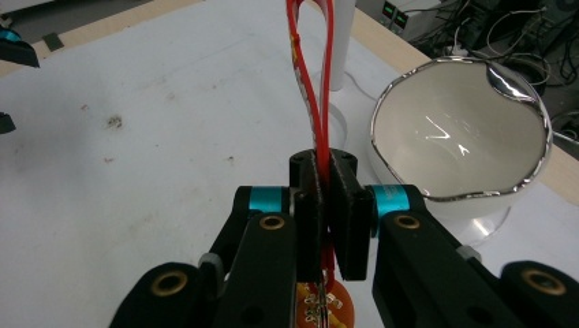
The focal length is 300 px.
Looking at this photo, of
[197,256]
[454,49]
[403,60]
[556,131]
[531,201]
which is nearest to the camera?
[197,256]

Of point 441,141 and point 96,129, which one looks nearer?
point 441,141

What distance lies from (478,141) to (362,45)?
21.3 cm

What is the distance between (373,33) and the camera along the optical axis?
42.2 centimetres

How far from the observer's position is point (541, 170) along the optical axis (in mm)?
198

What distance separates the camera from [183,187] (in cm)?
30.4

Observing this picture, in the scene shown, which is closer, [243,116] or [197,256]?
[197,256]

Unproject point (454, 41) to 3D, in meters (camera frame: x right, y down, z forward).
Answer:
(0.747, -0.554, 1.326)

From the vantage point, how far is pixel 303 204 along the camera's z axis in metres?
0.082

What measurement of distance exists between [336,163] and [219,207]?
0.214m

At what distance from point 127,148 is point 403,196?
0.327 m

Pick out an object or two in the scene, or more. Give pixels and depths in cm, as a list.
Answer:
- white bowl (463, 129): 27.4 cm

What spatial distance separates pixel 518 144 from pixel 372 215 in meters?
0.216

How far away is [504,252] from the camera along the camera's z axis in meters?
0.265

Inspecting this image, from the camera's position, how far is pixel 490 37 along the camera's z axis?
1.316 metres

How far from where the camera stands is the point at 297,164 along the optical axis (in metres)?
0.113

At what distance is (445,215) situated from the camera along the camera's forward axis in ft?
0.744

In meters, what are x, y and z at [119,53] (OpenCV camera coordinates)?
(-0.239, -0.157, 0.417)
